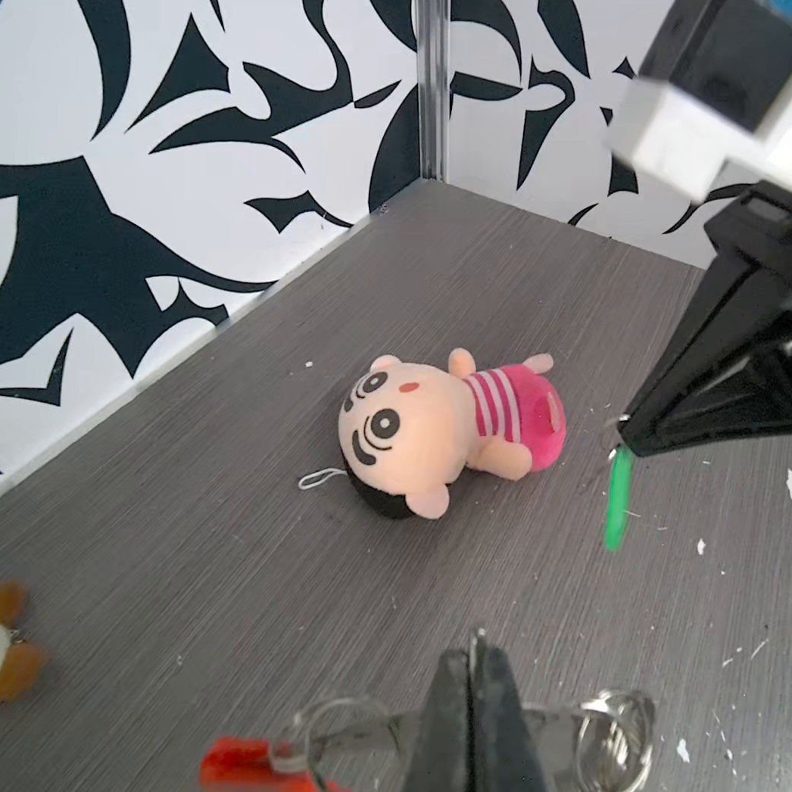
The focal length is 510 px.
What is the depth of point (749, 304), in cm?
17.6
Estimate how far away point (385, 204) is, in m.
0.77
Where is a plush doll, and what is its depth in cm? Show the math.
Pixel: (427, 422)
Opposite edges: (340, 443), (564, 422)
Span in the image = √((564 - 340)² + (443 - 422)²) = 225 px
Actual span ≈ 17.2 cm
Distance = focal length × actual span / span in the image = 510 × 17.2 / 225 = 39.0 cm
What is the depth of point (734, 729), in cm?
32.2
